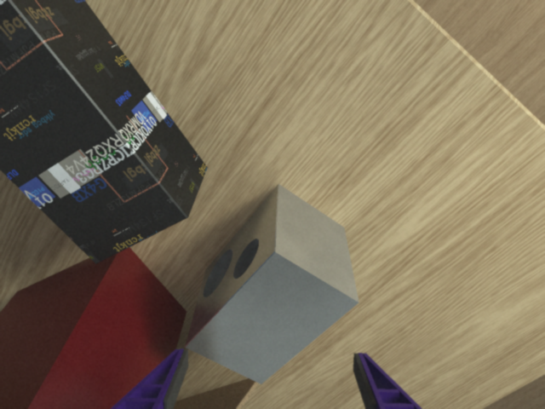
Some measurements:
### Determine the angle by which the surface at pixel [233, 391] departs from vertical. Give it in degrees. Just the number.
33

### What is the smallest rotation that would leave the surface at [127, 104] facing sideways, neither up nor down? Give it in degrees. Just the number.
0

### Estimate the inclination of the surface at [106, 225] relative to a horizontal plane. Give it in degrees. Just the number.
0

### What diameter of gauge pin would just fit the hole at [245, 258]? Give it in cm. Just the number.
2.9

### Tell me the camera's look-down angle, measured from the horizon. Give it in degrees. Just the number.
58

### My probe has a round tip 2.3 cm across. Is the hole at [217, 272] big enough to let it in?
yes

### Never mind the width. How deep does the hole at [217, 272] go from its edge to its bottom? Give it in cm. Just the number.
0.7

